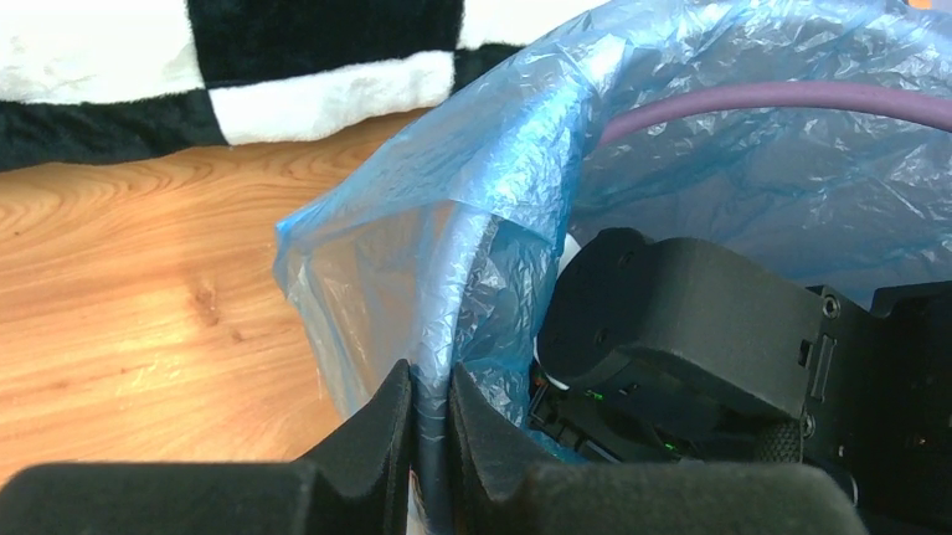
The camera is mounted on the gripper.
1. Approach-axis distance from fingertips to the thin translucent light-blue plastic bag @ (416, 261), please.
13 millimetres
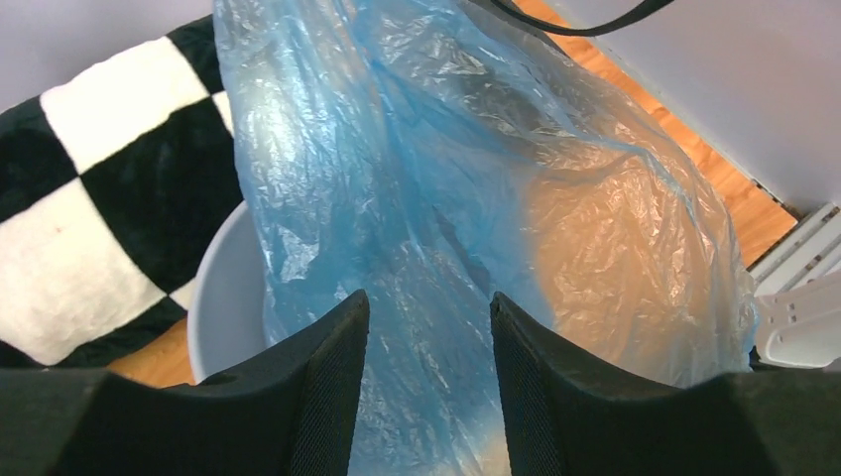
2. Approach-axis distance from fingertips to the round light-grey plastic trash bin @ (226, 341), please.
59 millimetres
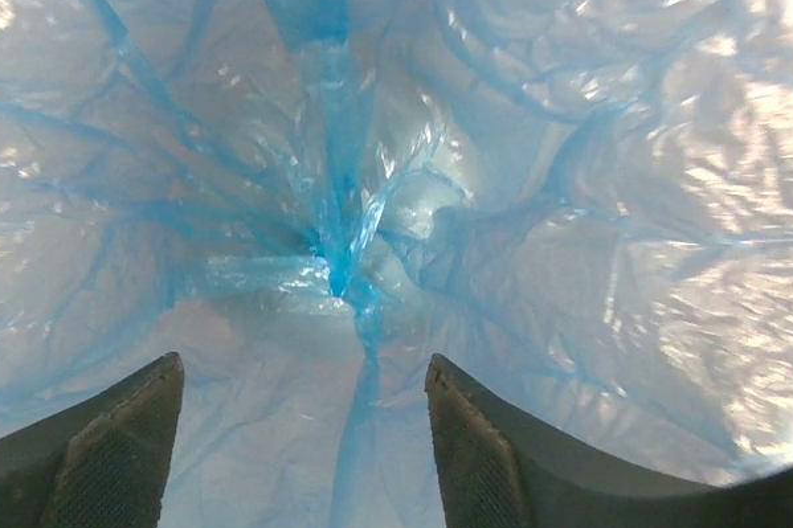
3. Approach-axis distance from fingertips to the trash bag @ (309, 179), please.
161 millimetres
